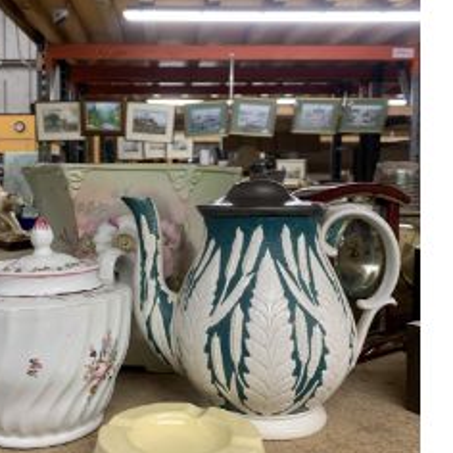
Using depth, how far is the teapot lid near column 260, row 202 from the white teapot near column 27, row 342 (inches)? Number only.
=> 9.3
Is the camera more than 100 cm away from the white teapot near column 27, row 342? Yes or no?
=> no
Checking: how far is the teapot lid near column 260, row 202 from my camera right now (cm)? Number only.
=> 72.9
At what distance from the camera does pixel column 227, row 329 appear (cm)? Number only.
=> 69.4
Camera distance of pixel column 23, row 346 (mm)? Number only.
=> 676
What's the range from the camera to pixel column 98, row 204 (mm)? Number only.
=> 912
